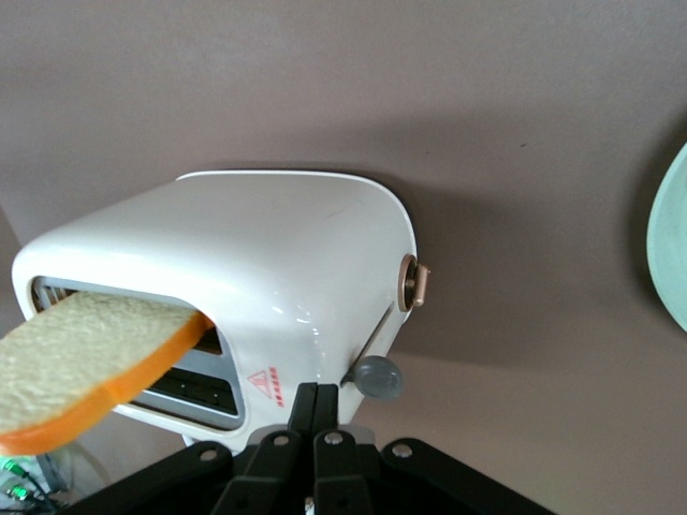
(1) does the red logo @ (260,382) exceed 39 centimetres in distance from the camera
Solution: no
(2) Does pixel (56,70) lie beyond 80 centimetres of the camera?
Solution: no
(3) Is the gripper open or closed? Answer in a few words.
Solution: It looks closed.
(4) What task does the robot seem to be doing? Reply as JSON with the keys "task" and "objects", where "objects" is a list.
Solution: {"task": "operating a toaster, possibly pressing its lever", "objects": ["toaster", "bread slice"]}
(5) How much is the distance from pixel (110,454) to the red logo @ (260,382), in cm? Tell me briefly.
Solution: Just about 63.1 centimetres.
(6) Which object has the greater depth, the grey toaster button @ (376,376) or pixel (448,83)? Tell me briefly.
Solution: Pixel (448,83).
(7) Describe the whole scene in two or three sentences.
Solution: A glossy white toaster sits on a plain greyish-brown surface, with a slice of bread with an orange crust at its slot. Part of a pale green round object shows at the right edge. Black gripper parts reach in from the bottom, and some wiring with green lights is visible in the lower left corner.
